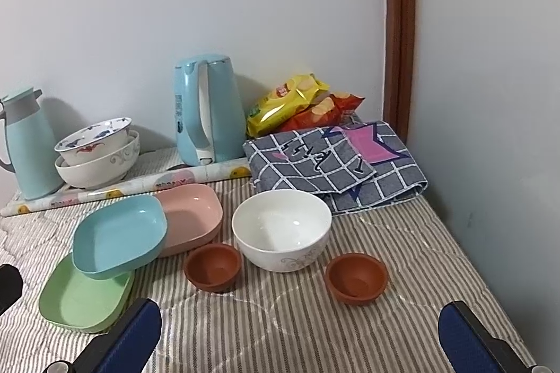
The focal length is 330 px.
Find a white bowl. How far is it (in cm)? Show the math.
Location: (280, 228)
Edges: (233, 230), (329, 230)
Apparent span = 329 − 233 = 96 px
Real span ≈ 11.8 cm
Depth = focal length × real span / apparent span = 330 × 11.8 / 96 = 40.6 cm
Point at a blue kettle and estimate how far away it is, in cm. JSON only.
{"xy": [209, 108], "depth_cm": 55.0}
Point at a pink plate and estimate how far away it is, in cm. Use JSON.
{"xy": [192, 206], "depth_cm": 52.0}
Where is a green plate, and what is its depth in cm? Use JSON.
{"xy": [74, 302], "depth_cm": 35.6}
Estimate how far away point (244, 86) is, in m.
0.689
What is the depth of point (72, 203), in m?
0.534
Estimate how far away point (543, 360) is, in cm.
37.0
